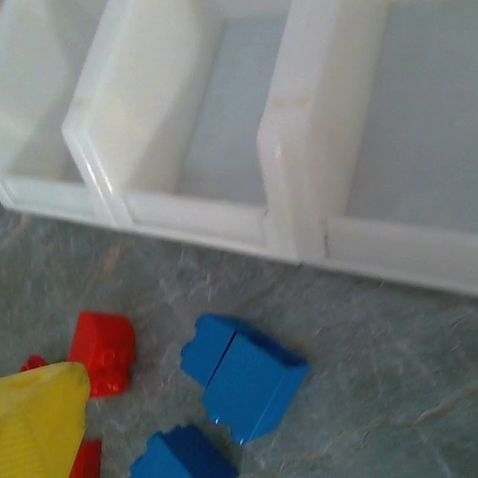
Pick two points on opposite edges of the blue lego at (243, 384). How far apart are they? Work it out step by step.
Real size ~ 6.0 cm
Opposite edges: (183, 349), (286, 409)
Size in the image = sqrt((286 - 183)**2 + (409 - 349)**2) = 119 px
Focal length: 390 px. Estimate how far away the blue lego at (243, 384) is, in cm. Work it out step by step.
Distance from the camera = focal length * real size / size in the image = 390 * 6.0 / 119 = 19.7 cm
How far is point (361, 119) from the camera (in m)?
0.218
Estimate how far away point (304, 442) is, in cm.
19.5
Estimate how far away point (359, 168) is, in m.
0.217
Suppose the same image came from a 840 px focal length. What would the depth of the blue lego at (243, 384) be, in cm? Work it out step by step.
Distance from the camera = focal length * real size / size in the image = 840 * 6.0 / 119 = 42.4 cm
